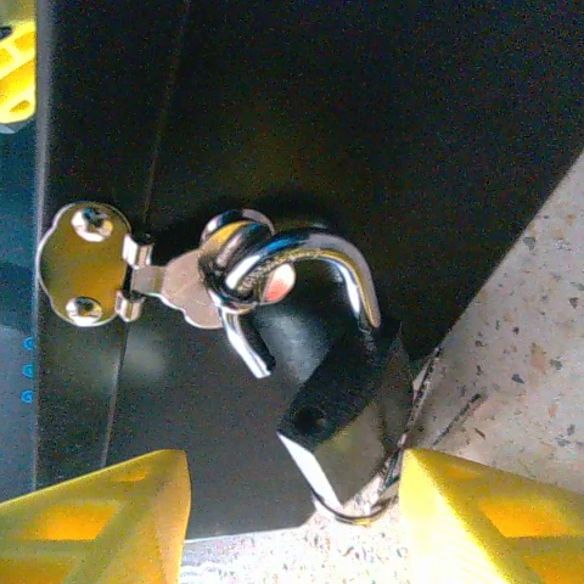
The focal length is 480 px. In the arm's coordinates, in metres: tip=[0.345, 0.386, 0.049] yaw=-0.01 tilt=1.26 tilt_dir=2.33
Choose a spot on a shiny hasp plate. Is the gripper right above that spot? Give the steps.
Shiny hasp plate: at (85, 262)
Where the gripper would land: (331, 472)
Gap right in the image: about 0.017 m (measured in the arm's xy plane; from this camera angle, the point appears left of the landing spot)
Gap up in the image: about 0.032 m
Image right, in the arm's axes = (cos(yaw), sin(yaw)) = (cos(-0.01), sin(-0.01)) = (1.000, -0.010)
Image up, in the arm's axes = (-sin(yaw), cos(yaw)) = (0.010, 1.000)
Move = gap right * image right + gap up * image up = 0.017 * (1.000, -0.010) + 0.032 * (0.010, 1.000) = (0.017, 0.032) m
Goal = tip + move = (0.345, 0.386) + (0.017, 0.032) = (0.362, 0.418) m
Length of the move = sqrt(0.017^2 + 0.032^2) = 0.036 m
Lined up (within 0.02 m)? 0.036 >= 0.02, so no
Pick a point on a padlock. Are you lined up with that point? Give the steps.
Padlock: at (347, 414)
Where the gripper would land: (331, 472)
Gap right in the image: about 0.012 m
Gap up in the image: about 0.011 m
Image right, in the arm's axes = (cos(yaw), sin(yaw)) = (cos(-0.01), sin(-0.01)) = (1.000, -0.010)
Image up, in the arm's axes = (-sin(yaw), cos(yaw)) = (0.010, 1.000)
Move = gap right * image right + gap up * image up = 0.012 * (1.000, -0.010) + 0.011 * (0.010, 1.000) = (0.012, 0.011) m
Goal = tip + move = (0.345, 0.386) + (0.012, 0.011) = (0.357, 0.397) m
Length of the move = sqrt(0.012^2 + 0.011^2) = 0.016 m
Lined up (within 0.02 m)? 0.016 < 0.02, so yes
